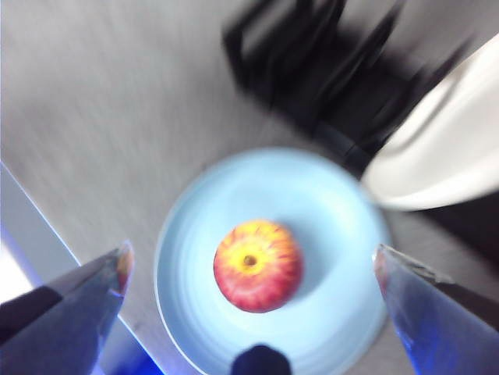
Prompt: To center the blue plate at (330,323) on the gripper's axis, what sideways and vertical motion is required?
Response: Right by 6.1cm and down by 13.7cm

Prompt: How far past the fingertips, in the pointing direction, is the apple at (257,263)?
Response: Roughly 9.5cm

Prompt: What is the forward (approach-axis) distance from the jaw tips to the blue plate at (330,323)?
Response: Roughly 11.4cm

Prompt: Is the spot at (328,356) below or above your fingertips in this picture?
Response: Below

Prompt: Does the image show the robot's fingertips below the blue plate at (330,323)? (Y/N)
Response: N

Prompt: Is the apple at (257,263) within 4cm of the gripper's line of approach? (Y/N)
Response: N

